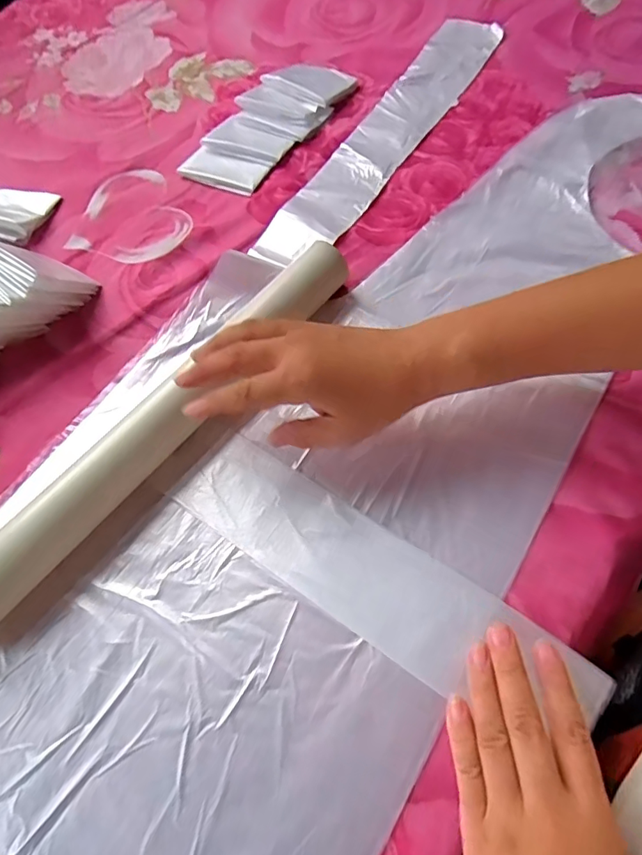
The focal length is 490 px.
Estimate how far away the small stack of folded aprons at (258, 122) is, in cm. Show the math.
Edge pixels: (204, 184), (326, 67)
Real span ≈ 17.3 cm
Span in the image = √((326 - 204)² + (184 - 67)²) = 169 px
Depth = focal length · real span / span in the image = 490 · 17.3 / 169 = 50.2 cm
